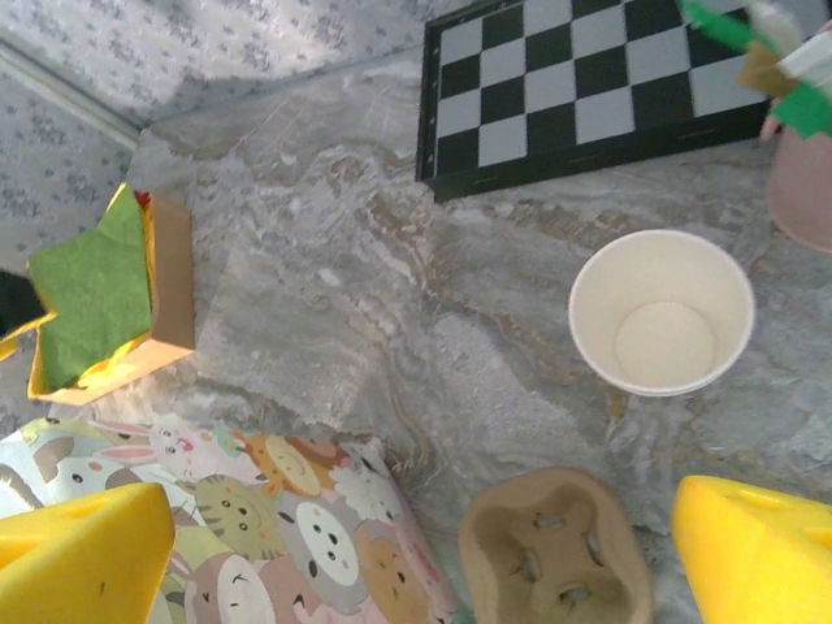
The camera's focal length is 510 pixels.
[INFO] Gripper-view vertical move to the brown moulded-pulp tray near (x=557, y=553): down
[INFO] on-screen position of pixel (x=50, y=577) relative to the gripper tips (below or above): below
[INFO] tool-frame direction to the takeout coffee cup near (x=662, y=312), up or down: down
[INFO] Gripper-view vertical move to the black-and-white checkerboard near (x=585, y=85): up
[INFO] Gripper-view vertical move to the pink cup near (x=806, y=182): up
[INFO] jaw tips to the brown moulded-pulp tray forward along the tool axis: 169 millimetres
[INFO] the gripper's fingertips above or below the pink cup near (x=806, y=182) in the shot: below
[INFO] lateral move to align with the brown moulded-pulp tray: 93 millimetres to the right
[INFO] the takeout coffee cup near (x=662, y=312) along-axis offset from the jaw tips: 237 millimetres
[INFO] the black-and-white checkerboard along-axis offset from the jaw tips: 361 millimetres
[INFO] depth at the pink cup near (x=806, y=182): 280 millimetres
